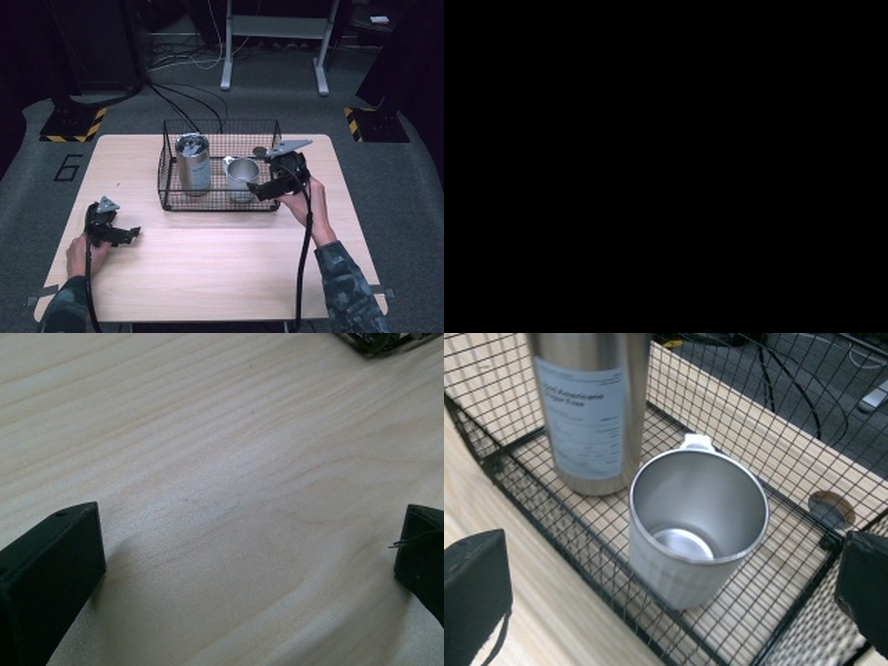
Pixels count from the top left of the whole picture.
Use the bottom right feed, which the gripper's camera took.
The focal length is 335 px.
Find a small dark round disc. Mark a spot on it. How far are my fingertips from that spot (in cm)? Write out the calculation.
Where the fingertips would meet: at (667, 536), depth ≈ 11.2 cm
Small dark round disc: at (832, 508), depth ≈ 35.3 cm
Forward = object depth - fingertip depth = 35.3 - 11.2 = 24.1 cm
Right of the fingertips ≈ 19.3 cm
Down from the fingertips ≈ -1.5 cm
Straight-line distance = sqrt(forward^2 + right^2 + down^2) = sqrt(24.1^2 + 19.3^2 + (-1.5)^2) = 30.9 cm
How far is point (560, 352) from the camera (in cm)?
20.3
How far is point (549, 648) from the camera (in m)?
0.260
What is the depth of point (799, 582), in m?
0.301
